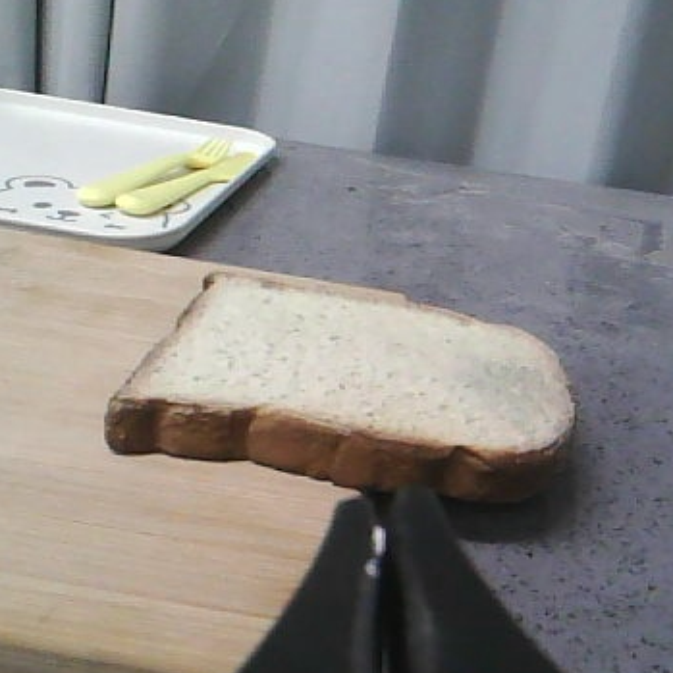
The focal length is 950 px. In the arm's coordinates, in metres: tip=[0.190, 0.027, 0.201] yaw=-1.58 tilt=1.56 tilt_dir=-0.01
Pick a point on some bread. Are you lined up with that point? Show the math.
Bread: pixel (349, 386)
Spot straight below the gripper: below the picture
Gap right in the picture ≈ -0.008 m
Gap up in the picture ≈ 0.175 m
Picture right, in the arm's axes = (cos(yaw), sin(yaw)) = (cos(-1.58), sin(-1.58)) = (-0.009, -1.000)
Picture up, in the arm's axes = (-sin(yaw), cos(yaw)) = (1.000, -0.009)
Move = gap right * picture right + gap up * picture up = -0.008 * (-0.009, -1.000) + 0.175 * (1.000, -0.009) = (0.175, 0.006) m
New position = tip + move = (0.190, 0.027) + (0.175, 0.006) = (0.365, 0.033) m
Length of the move = sqrt(0.175^2 + 0.006^2) = 0.175 m
Lined up (within 0.02 m)? 0.175 >= 0.02, so no
